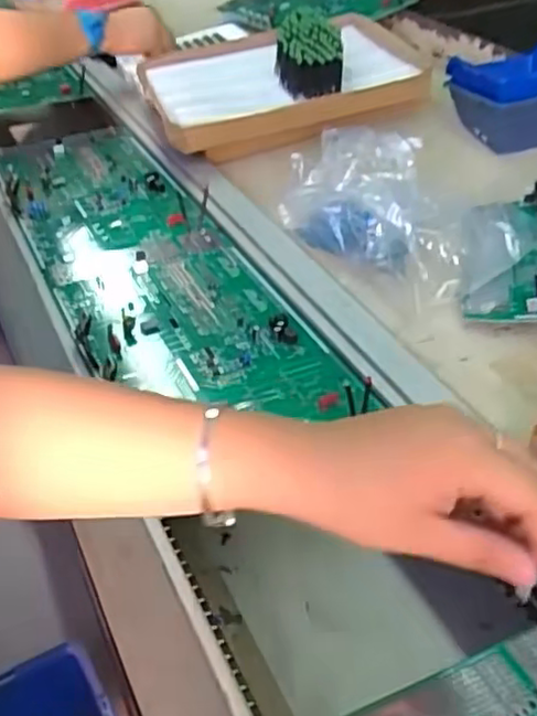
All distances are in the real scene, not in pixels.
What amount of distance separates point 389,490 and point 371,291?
0.39m

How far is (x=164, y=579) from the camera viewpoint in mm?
404

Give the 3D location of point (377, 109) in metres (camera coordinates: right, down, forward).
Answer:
(0.129, -0.302, 0.908)

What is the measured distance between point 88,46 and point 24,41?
0.11 m

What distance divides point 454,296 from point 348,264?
11.2 centimetres

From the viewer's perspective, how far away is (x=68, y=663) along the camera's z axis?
1.172 ft

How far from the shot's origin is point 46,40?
0.97m

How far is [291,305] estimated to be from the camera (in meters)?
0.64

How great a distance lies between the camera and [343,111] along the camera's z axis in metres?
0.88

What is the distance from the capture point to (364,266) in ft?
2.25

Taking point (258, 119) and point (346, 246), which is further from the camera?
point (258, 119)

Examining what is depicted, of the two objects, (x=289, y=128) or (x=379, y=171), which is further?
(x=289, y=128)

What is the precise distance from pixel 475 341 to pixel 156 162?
1.558ft

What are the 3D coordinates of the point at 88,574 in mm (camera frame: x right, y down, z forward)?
(-106, 126, 403)

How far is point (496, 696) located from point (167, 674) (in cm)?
16.8

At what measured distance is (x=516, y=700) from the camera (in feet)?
1.20

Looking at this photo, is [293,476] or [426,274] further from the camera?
[426,274]

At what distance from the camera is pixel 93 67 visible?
3.964ft

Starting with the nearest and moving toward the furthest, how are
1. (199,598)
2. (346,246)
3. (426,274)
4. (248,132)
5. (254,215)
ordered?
(199,598), (426,274), (346,246), (254,215), (248,132)

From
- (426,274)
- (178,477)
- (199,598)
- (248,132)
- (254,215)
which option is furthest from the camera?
(248,132)

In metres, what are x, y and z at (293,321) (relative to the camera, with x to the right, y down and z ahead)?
(0.019, -0.030, 0.602)

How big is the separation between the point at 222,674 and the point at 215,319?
335 millimetres

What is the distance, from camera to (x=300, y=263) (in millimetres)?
702
